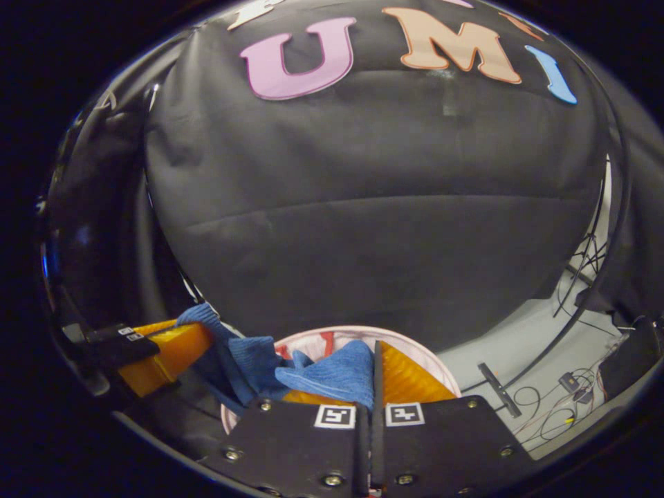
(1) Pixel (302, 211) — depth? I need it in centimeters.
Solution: About 48.7 centimeters.
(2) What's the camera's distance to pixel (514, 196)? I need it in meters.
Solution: About 0.406 meters.
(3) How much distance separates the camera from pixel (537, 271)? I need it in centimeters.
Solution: About 55.1 centimeters.
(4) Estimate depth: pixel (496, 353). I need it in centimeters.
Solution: About 81.4 centimeters.
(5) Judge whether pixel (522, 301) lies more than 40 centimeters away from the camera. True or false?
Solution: True.
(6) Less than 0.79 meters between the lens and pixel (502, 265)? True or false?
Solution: True.
